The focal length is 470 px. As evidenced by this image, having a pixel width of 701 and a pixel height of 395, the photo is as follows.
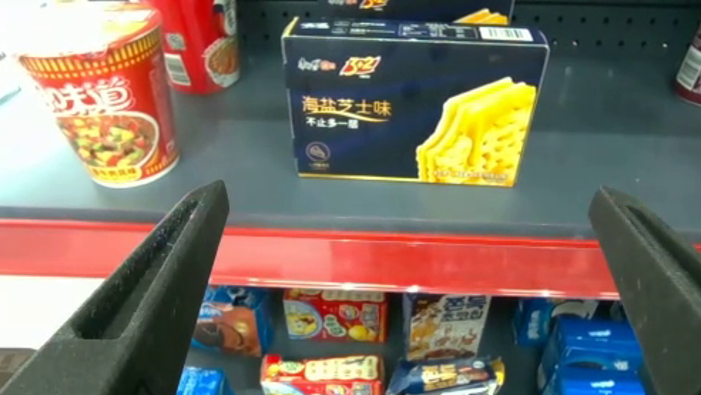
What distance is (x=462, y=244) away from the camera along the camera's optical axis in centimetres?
26.7

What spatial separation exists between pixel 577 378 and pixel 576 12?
0.379 m

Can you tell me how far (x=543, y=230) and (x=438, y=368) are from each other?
257mm

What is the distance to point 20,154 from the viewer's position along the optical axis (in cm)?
35.0

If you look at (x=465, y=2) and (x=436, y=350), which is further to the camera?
(x=436, y=350)

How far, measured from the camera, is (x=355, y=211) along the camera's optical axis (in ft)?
0.937

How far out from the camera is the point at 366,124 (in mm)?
289

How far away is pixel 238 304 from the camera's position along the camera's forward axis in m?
0.596

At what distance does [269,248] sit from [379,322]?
37.8 centimetres

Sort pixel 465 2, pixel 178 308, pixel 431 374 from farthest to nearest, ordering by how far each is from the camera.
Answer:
pixel 431 374 > pixel 465 2 > pixel 178 308

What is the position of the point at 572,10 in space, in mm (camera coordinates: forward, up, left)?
(447, 181, -215)

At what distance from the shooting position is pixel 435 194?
0.295 meters

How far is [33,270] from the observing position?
0.310 metres

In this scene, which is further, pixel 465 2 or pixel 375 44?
pixel 465 2

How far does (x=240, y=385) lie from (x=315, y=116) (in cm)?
44.1

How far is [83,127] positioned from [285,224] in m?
0.132

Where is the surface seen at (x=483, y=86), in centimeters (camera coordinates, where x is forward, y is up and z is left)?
(26.4, 6.3, -7.6)

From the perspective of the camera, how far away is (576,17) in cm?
45.0

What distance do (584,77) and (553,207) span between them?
0.210m

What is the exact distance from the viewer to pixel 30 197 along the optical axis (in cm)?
30.8

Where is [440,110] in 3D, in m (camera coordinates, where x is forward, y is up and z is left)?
(0.277, 0.051, -0.054)

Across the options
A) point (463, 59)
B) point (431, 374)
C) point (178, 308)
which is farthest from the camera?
point (431, 374)

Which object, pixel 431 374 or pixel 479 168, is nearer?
pixel 479 168
